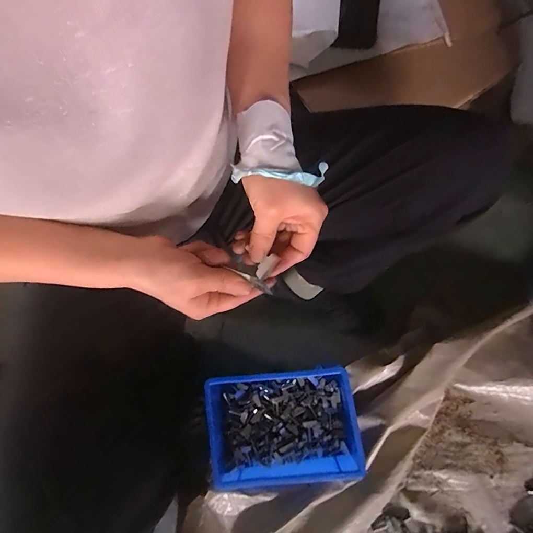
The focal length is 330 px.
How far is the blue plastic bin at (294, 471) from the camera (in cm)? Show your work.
Endpoints: (208, 435), (357, 421)
True size ≈ 26.1 cm
Size in the image = √((357 − 208)² + (435 − 421)²) = 150 px
Depth = focal length × true size ÷ size in the image = 330 × 26.1 ÷ 150 = 57.4 cm
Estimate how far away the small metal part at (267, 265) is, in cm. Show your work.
Endpoints: (275, 254), (258, 279)
True size ≈ 2.7 cm
Size in the image = √((275 − 258)² + (279 − 254)²) = 30 px
Depth = focal length × true size ÷ size in the image = 330 × 2.7 ÷ 30 = 29.7 cm
